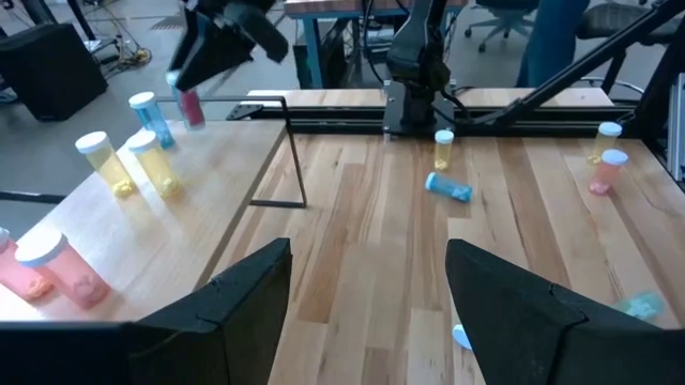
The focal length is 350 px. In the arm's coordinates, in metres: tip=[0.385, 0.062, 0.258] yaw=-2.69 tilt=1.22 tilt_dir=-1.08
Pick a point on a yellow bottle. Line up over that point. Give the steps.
Yellow bottle: pixel (93, 145)
Going straight down, the gripper lands: below the picture
Error right in the picture ≈ -0.249 m
Error up in the picture ≈ 0.197 m
Picture right, in the arm's axes = (cos(yaw), sin(yaw)) = (cos(-2.69), sin(-2.69)) = (-0.900, -0.436)
Picture up, in the arm's axes = (-sin(yaw), cos(yaw)) = (0.436, -0.900)
Move = error right × picture right + error up × picture up = -0.249 × (-0.900, -0.436) + 0.197 × (0.436, -0.900) = (0.310, -0.069) m
Goal = tip + move = (0.385, 0.062) + (0.310, -0.069) = (0.695, -0.007) m
Length of the move = √(0.310² + (-0.069)²) = 0.318 m
Lined up before moving (within 0.02 m)? 0.318 ≥ 0.02, so no
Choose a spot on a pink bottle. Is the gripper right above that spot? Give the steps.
Pink bottle: pixel (46, 252)
Going straight down, the gripper lands: below the picture
Error right in the picture ≈ -0.210 m
Error up in the picture ≈ 0.072 m
Picture right, in the arm's axes = (cos(yaw), sin(yaw)) = (cos(-2.69), sin(-2.69)) = (-0.900, -0.436)
Picture up, in the arm's axes = (-sin(yaw), cos(yaw)) = (0.436, -0.900)
Move = error right × picture right + error up × picture up = -0.210 × (-0.900, -0.436) + 0.072 × (0.436, -0.900) = (0.220, 0.027) m
Goal = tip + move = (0.385, 0.062) + (0.220, 0.027) = (0.605, 0.089) m
Length of the move = √(0.220² + 0.027²) = 0.222 m
Lined up (within 0.02 m)? 0.222 ≥ 0.02, so no
